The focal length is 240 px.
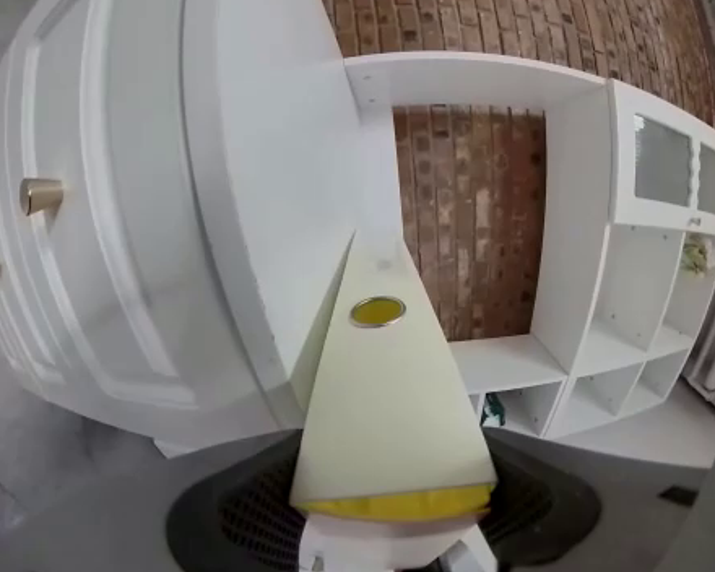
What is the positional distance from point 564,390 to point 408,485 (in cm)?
74.8

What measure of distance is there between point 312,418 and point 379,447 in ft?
0.10

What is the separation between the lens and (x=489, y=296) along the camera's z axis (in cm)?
77.0

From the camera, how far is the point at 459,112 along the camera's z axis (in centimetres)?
59.1

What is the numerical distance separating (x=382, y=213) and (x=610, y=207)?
535 mm

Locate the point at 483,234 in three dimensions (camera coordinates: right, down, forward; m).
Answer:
(0.390, -0.166, 0.703)

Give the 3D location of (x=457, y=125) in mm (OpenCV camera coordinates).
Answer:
(272, -465, 604)

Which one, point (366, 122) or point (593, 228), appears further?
point (366, 122)

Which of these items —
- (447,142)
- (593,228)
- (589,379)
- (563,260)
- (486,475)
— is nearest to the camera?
(486,475)

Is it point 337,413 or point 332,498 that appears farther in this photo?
point 337,413

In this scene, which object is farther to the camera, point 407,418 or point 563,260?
point 563,260

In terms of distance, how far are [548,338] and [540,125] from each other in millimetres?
660

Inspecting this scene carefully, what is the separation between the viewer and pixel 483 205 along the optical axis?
26.45 inches

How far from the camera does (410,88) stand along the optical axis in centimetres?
44.4

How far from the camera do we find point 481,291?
2.517 feet

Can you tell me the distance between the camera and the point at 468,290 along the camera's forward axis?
77.2 cm

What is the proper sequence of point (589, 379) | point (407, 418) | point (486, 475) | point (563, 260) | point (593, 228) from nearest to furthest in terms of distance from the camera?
point (486, 475) → point (407, 418) → point (593, 228) → point (563, 260) → point (589, 379)

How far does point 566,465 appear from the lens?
0.04 metres

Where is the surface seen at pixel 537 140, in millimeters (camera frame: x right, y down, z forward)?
(527, -456, 574)

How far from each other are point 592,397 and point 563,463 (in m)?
1.10

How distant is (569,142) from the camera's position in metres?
0.43

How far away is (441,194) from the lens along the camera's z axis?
0.68m
